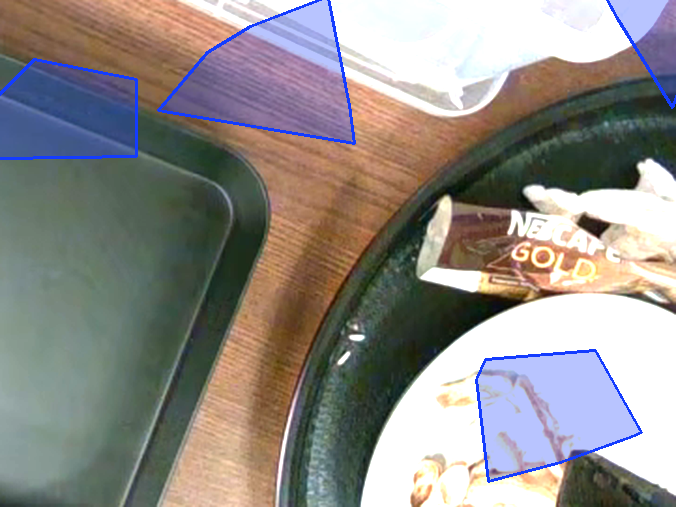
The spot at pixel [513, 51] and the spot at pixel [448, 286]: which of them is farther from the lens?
spot at pixel [448, 286]
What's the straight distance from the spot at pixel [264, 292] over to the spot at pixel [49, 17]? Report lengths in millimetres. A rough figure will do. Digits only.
140
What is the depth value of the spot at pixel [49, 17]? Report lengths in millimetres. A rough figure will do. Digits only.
231
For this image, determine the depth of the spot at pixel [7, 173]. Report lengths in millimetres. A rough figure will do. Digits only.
226
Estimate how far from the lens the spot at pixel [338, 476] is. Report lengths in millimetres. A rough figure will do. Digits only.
259
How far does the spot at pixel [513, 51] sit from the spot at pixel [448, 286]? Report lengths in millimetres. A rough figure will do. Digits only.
107
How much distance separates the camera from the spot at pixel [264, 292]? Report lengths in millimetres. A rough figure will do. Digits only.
255
